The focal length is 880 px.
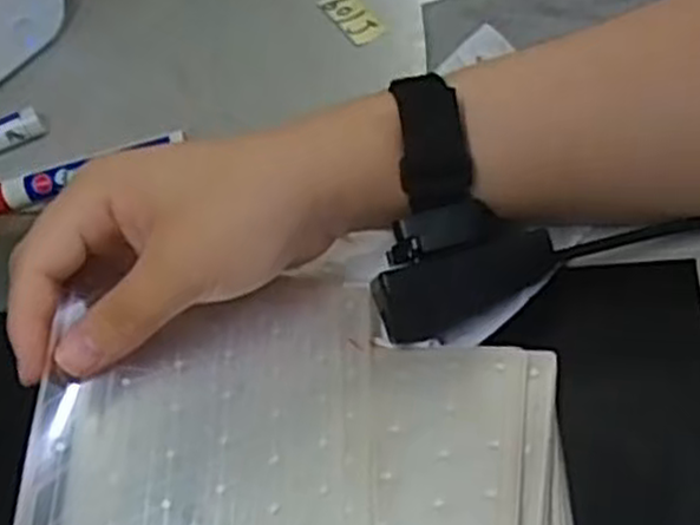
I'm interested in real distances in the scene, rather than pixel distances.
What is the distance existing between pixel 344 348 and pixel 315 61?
23.1 centimetres

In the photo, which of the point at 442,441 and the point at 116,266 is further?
the point at 116,266

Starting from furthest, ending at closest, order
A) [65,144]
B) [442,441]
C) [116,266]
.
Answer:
[65,144]
[116,266]
[442,441]

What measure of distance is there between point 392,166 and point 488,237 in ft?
0.15

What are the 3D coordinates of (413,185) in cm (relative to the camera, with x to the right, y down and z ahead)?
(2.4, -2.9, 33.7)

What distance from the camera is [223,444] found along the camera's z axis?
0.32m

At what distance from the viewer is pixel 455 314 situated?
34.9cm

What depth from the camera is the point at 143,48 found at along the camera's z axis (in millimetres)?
550

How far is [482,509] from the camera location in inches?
11.45

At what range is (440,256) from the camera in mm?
336

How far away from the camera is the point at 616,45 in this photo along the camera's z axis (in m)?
0.33

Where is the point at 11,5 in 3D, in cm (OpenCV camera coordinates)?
(-20.4, -15.5, 54.0)

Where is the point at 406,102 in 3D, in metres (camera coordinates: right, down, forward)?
(0.022, -0.062, 0.343)

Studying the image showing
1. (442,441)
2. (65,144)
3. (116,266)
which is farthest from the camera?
(65,144)

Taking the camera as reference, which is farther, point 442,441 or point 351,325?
point 351,325

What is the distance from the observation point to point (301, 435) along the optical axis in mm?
322

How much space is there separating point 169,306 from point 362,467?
92 mm

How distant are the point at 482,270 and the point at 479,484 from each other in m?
0.09

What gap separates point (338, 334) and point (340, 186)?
60 mm

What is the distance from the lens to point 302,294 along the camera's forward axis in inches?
14.44

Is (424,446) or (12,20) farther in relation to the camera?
(12,20)

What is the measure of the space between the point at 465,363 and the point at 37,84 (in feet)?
1.16

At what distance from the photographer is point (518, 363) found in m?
0.33
